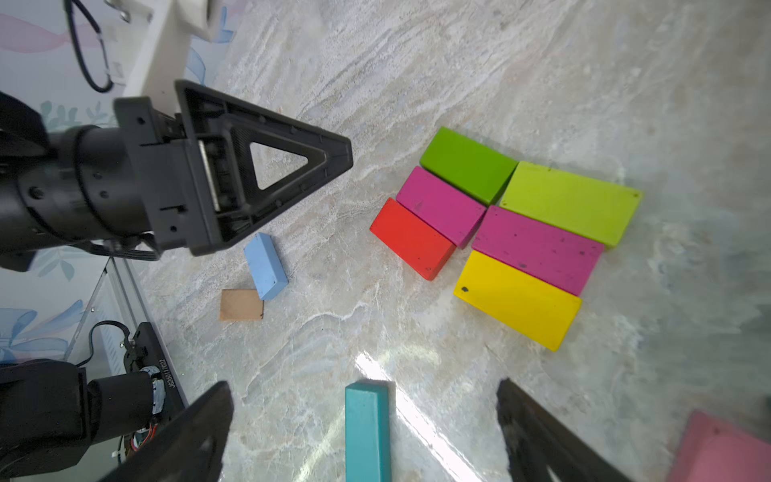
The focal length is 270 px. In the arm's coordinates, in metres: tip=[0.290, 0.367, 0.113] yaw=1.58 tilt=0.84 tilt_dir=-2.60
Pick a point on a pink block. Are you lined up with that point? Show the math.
Pink block: at (432, 199)
Where the gripper would land if lowered straight down: (445, 354)
Gap right in the picture ≈ 0.001 m
Gap up in the picture ≈ 0.098 m
Picture right, in the arm's axes = (cos(yaw), sin(yaw)) = (cos(1.58), sin(1.58)) = (-0.009, 1.000)
Picture up, in the arm's axes = (-sin(yaw), cos(yaw)) = (-1.000, -0.009)
Move = gap right × picture right + gap up × picture up = 0.001 × (-0.009, 1.000) + 0.098 × (-1.000, -0.009) = (-0.098, 0.000) m
Goal = tip + move = (0.290, 0.367) + (-0.098, 0.000) = (0.192, 0.367) m
Distance to move = √((-0.098)² + 0.000²) = 0.098 m
Lined up (within 0.02 m)? 0.098 ≥ 0.02, so no
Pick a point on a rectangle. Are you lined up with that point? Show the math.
Rectangle: at (520, 300)
Where the gripper would land if lowered straight down: (445, 354)
Gap right in the picture ≈ 0.048 m
Gap up in the picture ≈ 0.033 m
Picture right, in the arm's axes = (cos(yaw), sin(yaw)) = (cos(1.58), sin(1.58)) = (-0.009, 1.000)
Picture up, in the arm's axes = (-sin(yaw), cos(yaw)) = (-1.000, -0.009)
Move = gap right × picture right + gap up × picture up = 0.048 × (-0.009, 1.000) + 0.033 × (-1.000, -0.009) = (-0.033, 0.048) m
Goal = tip + move = (0.290, 0.367) + (-0.033, 0.048) = (0.257, 0.415) m
Distance to move = √((-0.033)² + 0.048²) = 0.058 m
Lined up (within 0.02 m)? 0.058 ≥ 0.02, so no
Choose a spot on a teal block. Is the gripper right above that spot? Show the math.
Teal block: at (368, 436)
Where the gripper would land if lowered straight down: (445, 354)
Gap right in the picture ≈ -0.052 m
Gap up in the picture ≈ -0.052 m
Picture right, in the arm's axes = (cos(yaw), sin(yaw)) = (cos(1.58), sin(1.58)) = (-0.009, 1.000)
Picture up, in the arm's axes = (-sin(yaw), cos(yaw)) = (-1.000, -0.009)
Move = gap right × picture right + gap up × picture up = -0.052 × (-0.009, 1.000) + (-0.052) × (-1.000, -0.009) = (0.052, -0.052) m
Goal = tip + move = (0.290, 0.367) + (0.052, -0.052) = (0.342, 0.315) m
Distance to move = √(0.052² + (-0.052)²) = 0.074 m
Lined up (within 0.02 m)? 0.074 ≥ 0.02, so no
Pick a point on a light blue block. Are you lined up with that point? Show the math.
Light blue block: at (266, 268)
Where the gripper would land if lowered straight down: (445, 354)
Gap right in the picture ≈ -0.165 m
Gap up in the picture ≈ 0.064 m
Picture right, in the arm's axes = (cos(yaw), sin(yaw)) = (cos(1.58), sin(1.58)) = (-0.009, 1.000)
Picture up, in the arm's axes = (-sin(yaw), cos(yaw)) = (-1.000, -0.009)
Move = gap right × picture right + gap up × picture up = -0.165 × (-0.009, 1.000) + 0.064 × (-1.000, -0.009) = (-0.063, -0.166) m
Goal = tip + move = (0.290, 0.367) + (-0.063, -0.166) = (0.227, 0.201) m
Distance to move = √((-0.063)² + (-0.166)²) = 0.178 m
Lined up (within 0.02 m)? 0.178 ≥ 0.02, so no
